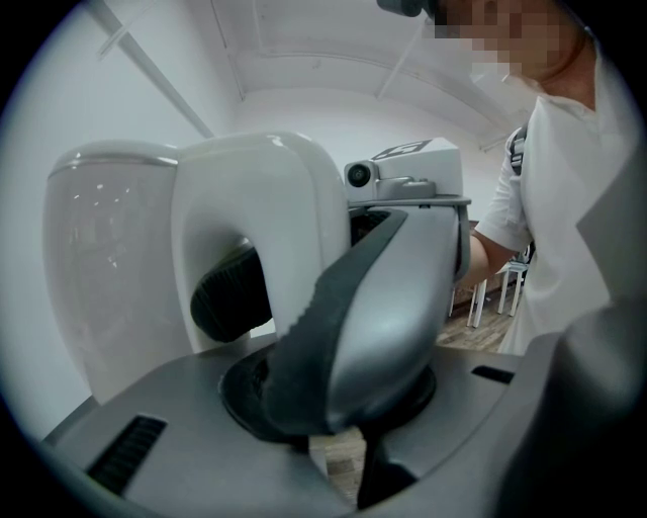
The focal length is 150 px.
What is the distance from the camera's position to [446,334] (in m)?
1.454

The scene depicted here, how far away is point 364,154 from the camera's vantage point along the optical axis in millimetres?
1406

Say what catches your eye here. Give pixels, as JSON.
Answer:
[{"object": "handle", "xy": [258, 202]}]

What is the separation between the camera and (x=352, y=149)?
138.5cm

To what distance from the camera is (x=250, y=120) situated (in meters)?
1.215

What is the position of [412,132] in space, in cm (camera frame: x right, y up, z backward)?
(114.4, 158.6, -146.4)

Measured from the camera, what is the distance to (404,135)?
145.3 cm

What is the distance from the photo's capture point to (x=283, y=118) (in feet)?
4.146

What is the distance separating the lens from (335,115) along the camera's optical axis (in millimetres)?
1332

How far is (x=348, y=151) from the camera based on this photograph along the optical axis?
4.532ft

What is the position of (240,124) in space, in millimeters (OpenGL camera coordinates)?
(-887, 1393, -1201)
